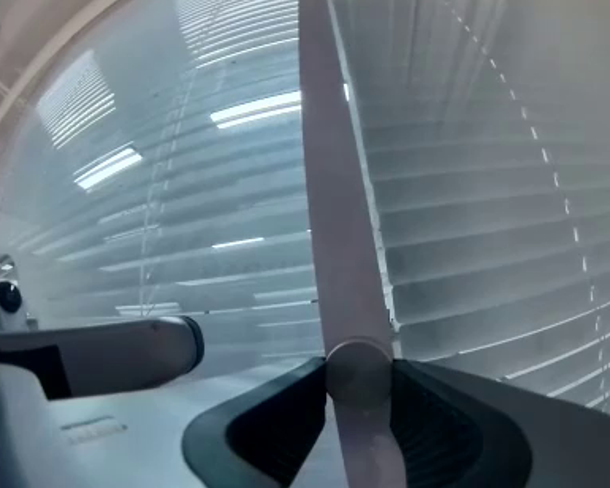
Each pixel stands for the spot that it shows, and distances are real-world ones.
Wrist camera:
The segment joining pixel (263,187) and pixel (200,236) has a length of 6.7 centimetres.
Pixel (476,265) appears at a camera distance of 12.7 centimetres.
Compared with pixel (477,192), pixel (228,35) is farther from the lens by 13.2 centimetres.
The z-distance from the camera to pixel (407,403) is 8.0 centimetres.
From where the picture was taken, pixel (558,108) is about 13.4 centimetres away.
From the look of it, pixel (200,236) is 19.9 centimetres from the camera.
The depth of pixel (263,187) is 19.3 centimetres.
